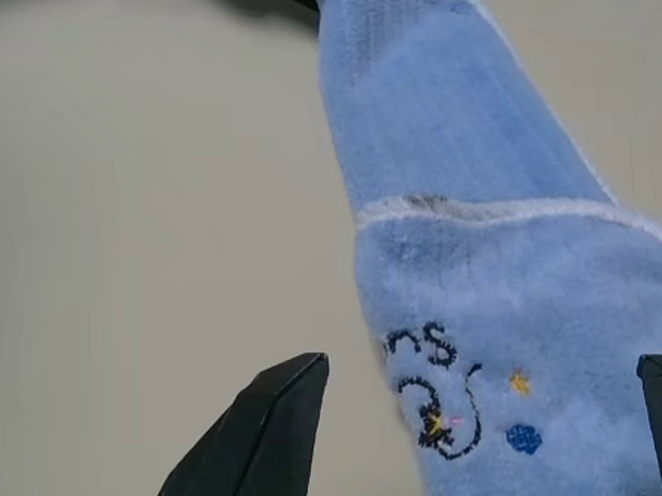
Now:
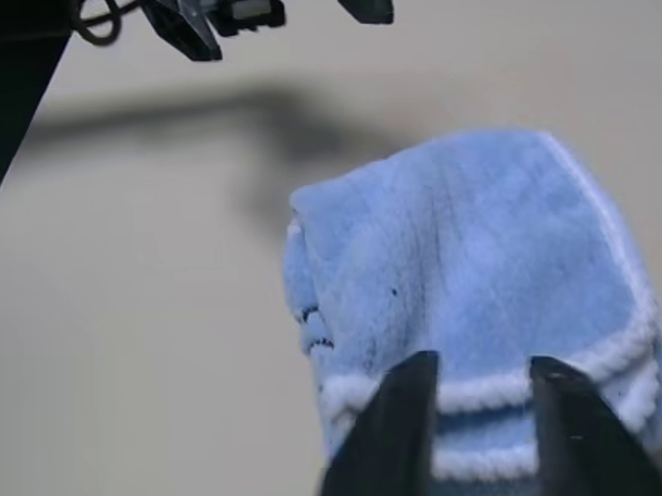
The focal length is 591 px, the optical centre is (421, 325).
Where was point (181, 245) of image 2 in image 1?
[178, 165]
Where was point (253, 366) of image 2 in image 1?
[266, 312]
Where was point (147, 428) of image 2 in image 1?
[156, 375]
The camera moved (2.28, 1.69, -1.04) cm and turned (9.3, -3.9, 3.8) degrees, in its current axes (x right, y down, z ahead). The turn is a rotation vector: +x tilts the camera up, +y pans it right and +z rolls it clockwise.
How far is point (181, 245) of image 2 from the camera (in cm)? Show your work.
Same point in image 1: (178, 165)
Lens distortion: small
Corrected for the turn = (178, 165) rotated by (-9.3, 3.9, -3.8) degrees = (223, 281)
Shift in x = 223 - 181 = 42 px
Pixels from centre = 223 - 421 = -198 px
Depth = (focal length · move right - pixels from centre · move ahead) / shift = (591 · 2.28 - (-198) · (-1.04)) / 42 = (1347.48 - 205.92) / 42 = 1141.56 / 42 = 27.2 cm
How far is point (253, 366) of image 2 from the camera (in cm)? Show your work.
Same point in image 1: (266, 312)
Lens distortion: small
Corrected for the turn = (266, 312) rotated by (-9.3, 3.9, -3.8) degrees = (310, 417)
Shift in x = 310 - 253 = 57 px
Pixels from centre = 310 - 421 = -111 px
Depth = (focal length · move right - pixels from centre · move ahead) / shift = (591 · 2.28 - (-111) · (-1.04)) / 57 = (1347.48 - 115.44) / 57 = 1232.04 / 57 = 21.6 cm
